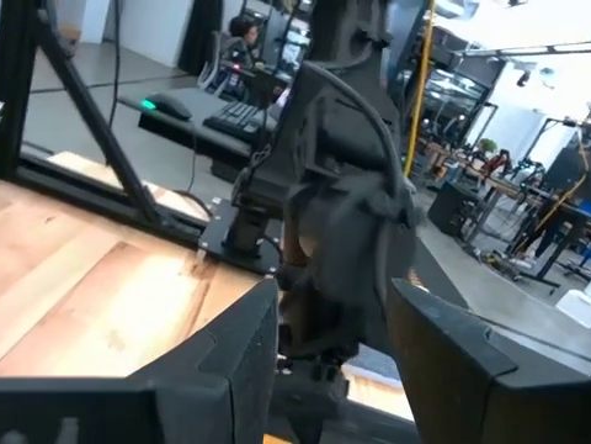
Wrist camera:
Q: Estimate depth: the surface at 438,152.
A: I'd say 4865 mm.
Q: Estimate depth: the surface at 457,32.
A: I'd say 4528 mm.
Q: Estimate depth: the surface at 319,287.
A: I'd say 215 mm.
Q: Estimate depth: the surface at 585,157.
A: I'd say 3593 mm.
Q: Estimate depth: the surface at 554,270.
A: I'd say 4361 mm.
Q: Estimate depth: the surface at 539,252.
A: I'd say 4022 mm.
